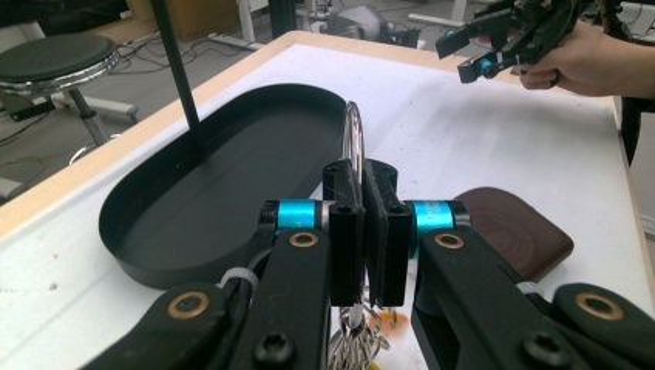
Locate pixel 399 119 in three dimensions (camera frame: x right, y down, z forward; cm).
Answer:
(9.1, -8.3, 42.7)

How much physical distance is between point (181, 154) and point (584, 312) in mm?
370

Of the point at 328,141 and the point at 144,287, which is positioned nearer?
the point at 144,287

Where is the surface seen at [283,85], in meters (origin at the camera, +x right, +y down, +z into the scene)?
(-0.057, -0.129, 0.435)

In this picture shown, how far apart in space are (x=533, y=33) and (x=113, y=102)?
5.829ft

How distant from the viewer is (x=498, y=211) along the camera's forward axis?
0.27m

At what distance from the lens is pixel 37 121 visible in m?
1.61

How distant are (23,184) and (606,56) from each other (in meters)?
1.62

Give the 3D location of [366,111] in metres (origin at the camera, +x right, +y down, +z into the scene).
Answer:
(0.052, -0.097, 0.442)

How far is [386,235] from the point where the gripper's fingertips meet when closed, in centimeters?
3.3

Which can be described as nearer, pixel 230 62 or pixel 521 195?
pixel 521 195

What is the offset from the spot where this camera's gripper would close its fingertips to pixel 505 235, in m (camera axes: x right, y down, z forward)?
(0.127, 0.031, 0.143)

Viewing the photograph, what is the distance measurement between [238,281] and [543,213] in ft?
1.07

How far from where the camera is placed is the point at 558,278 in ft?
0.85

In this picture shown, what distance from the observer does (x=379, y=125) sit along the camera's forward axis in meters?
0.42

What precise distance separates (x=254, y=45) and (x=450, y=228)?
2361mm

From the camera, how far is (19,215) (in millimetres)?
339

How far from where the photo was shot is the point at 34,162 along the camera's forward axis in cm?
139.0

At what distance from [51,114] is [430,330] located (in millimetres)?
2148

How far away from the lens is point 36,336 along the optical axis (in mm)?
235

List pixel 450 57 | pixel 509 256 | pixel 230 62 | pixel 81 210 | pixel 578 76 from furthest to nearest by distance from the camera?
pixel 230 62, pixel 450 57, pixel 578 76, pixel 81 210, pixel 509 256

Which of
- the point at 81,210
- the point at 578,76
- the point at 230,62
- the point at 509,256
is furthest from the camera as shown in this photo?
the point at 230,62

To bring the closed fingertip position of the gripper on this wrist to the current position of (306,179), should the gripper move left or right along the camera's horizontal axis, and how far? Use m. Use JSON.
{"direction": "left", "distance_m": 0.029}

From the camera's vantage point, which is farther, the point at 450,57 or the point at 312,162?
the point at 450,57

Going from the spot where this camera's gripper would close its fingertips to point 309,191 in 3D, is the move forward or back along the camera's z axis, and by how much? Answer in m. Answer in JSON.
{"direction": "forward", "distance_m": 0.210}

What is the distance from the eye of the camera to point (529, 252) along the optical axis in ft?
0.80

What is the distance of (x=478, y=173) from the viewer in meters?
0.35
